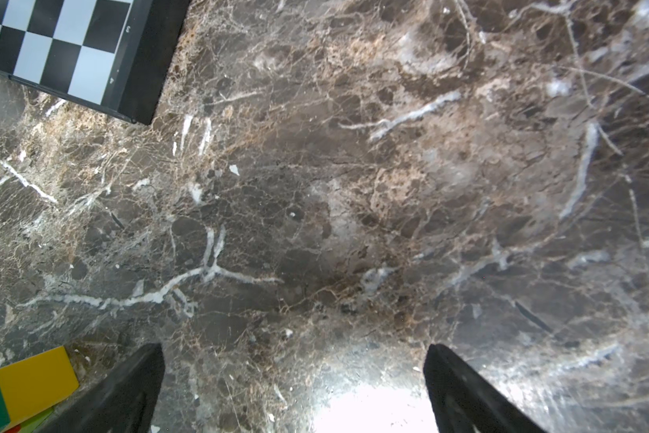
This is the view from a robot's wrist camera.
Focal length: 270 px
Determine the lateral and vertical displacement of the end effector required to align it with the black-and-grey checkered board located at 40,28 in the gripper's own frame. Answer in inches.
It's 7.3 in left and 4.2 in up in the gripper's frame.
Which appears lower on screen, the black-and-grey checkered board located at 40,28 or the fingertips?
In the shot, the fingertips appear lower than the black-and-grey checkered board located at 40,28.
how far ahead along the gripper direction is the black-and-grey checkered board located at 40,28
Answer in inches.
About 6.4 in along the axis.
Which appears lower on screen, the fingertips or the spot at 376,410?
The spot at 376,410 is lower in the 2D image.
